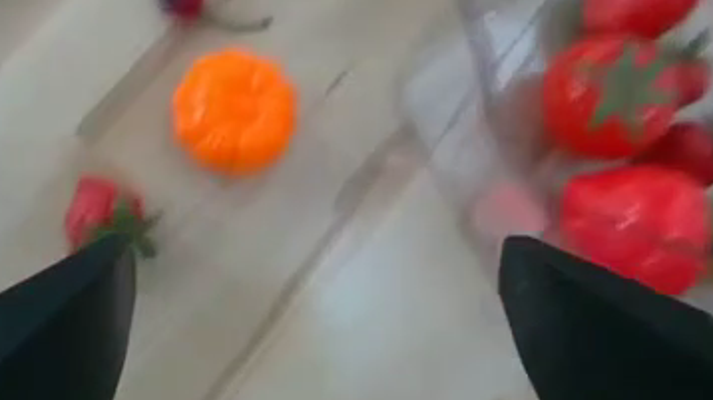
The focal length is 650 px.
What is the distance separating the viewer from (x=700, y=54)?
1.162ft

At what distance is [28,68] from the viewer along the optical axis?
266 millimetres

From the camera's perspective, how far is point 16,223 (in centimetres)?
25.9

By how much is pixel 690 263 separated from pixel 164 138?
22.1cm

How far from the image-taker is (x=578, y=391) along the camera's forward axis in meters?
0.093

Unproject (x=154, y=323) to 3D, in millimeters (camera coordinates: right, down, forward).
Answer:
(-86, 53, 270)

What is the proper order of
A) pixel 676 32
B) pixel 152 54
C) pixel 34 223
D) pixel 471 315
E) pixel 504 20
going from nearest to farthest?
pixel 34 223 → pixel 152 54 → pixel 471 315 → pixel 504 20 → pixel 676 32

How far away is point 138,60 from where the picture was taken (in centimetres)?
27.9

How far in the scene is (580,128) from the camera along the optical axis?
11.41 inches

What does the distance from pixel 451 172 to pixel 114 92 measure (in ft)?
0.525

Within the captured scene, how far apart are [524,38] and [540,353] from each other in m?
0.258

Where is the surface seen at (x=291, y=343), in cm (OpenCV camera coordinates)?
(-2.9, 6.2, 28.4)

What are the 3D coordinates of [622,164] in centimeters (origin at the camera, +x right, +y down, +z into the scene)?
(12.3, -1.8, 32.3)

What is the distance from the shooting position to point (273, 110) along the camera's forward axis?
0.258m

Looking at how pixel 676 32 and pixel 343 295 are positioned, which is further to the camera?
pixel 676 32

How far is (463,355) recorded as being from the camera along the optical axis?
304mm

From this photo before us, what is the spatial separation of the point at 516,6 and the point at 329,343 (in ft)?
0.622

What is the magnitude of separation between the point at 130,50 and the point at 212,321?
0.127 m

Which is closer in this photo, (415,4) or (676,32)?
(415,4)

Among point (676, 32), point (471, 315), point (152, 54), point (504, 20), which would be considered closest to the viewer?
point (152, 54)

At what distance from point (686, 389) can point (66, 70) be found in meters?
0.267

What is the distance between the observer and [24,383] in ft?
0.210

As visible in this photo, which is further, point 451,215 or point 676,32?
point 676,32
